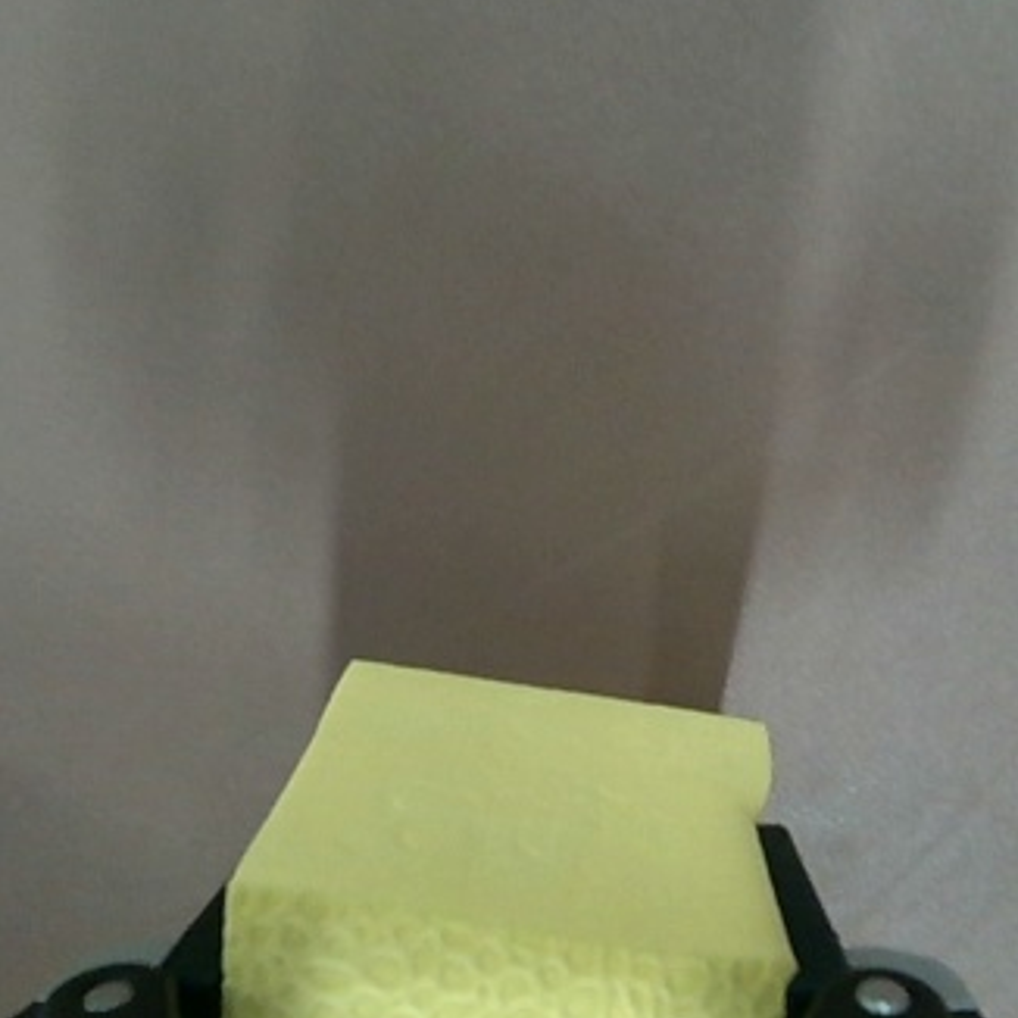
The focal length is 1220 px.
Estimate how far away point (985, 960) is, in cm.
20.7
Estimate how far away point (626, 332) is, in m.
0.19
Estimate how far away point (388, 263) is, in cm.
19.3
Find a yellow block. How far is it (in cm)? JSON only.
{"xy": [507, 947], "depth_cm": 11.4}
